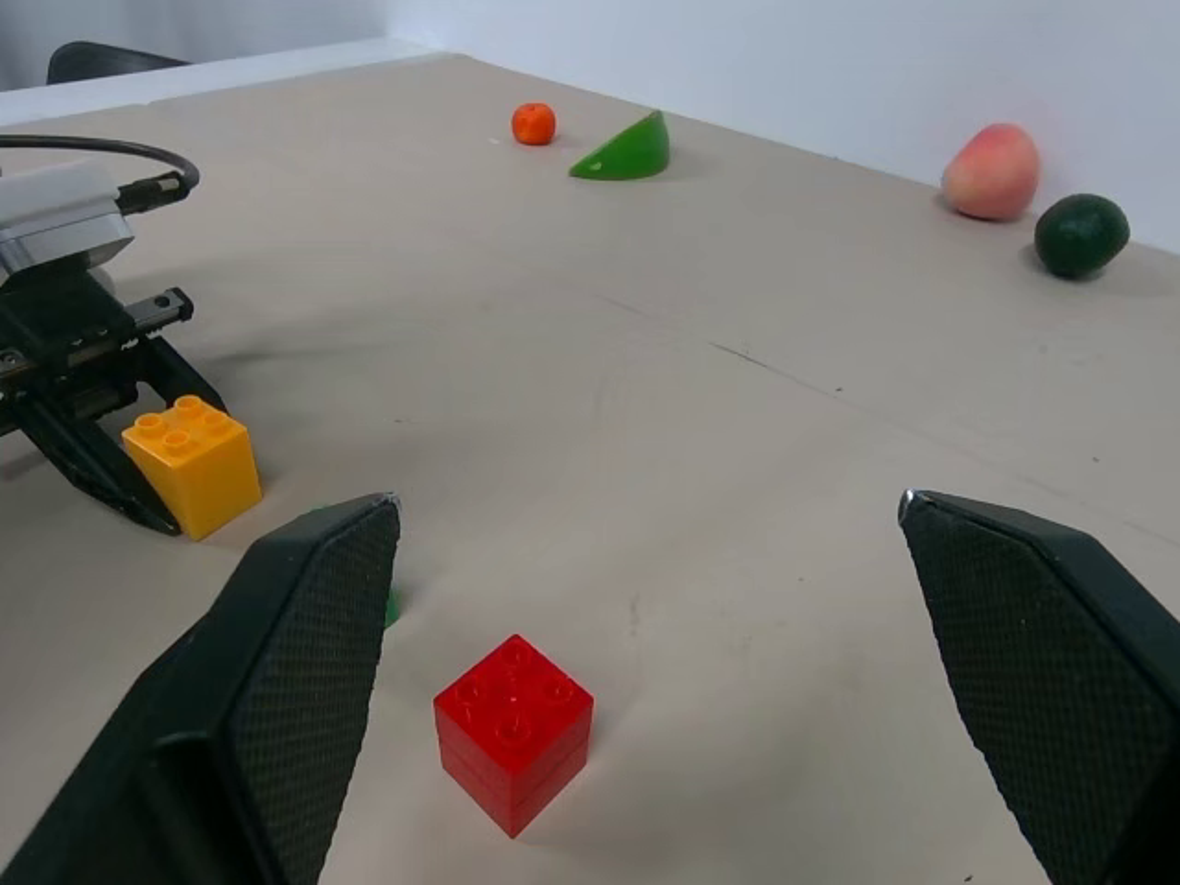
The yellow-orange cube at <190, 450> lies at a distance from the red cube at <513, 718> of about 5.9 in.
